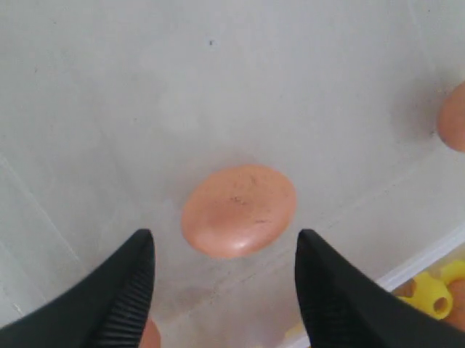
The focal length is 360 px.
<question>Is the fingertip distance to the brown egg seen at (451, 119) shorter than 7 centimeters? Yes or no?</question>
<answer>no</answer>
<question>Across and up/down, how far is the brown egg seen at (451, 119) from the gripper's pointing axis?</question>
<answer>11.6 centimeters right, 2.5 centimeters up</answer>
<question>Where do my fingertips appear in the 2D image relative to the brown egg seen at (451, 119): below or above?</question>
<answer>below</answer>
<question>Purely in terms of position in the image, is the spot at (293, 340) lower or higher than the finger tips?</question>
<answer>lower</answer>
